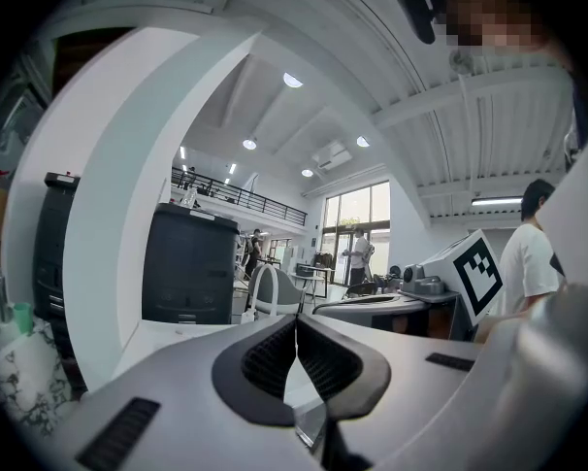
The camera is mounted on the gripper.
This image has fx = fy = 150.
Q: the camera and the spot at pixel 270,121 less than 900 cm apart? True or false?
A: true
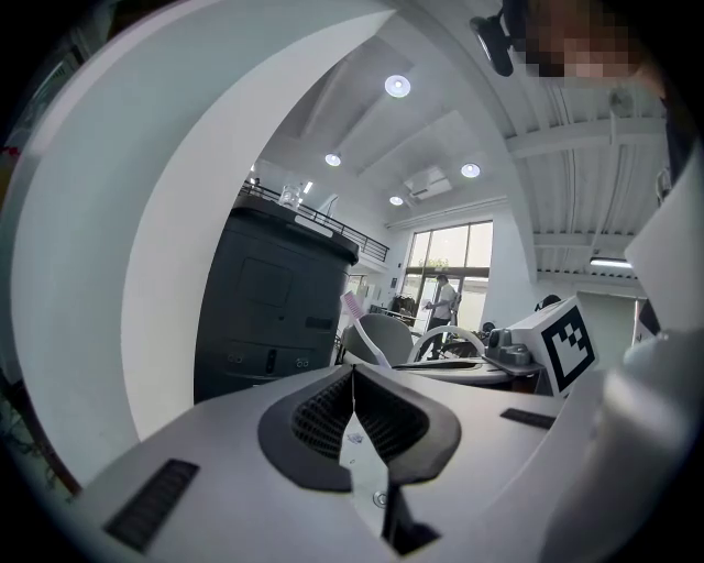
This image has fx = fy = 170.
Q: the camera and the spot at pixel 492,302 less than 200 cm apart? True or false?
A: false
